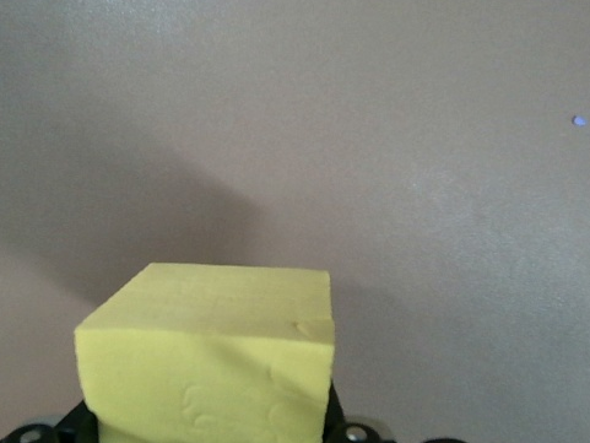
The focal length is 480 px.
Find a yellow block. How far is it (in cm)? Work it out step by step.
Pixel: (205, 360)
Edge pixels: (82, 388), (328, 388)
Size in the image = 328 − 82 = 246 px
True size ≈ 6.2 cm
Distance from the camera = focal length × true size ÷ size in the image = 480 × 6.2 ÷ 246 = 12.1 cm
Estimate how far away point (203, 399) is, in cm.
11.6
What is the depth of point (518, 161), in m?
0.205
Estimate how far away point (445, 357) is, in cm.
22.6
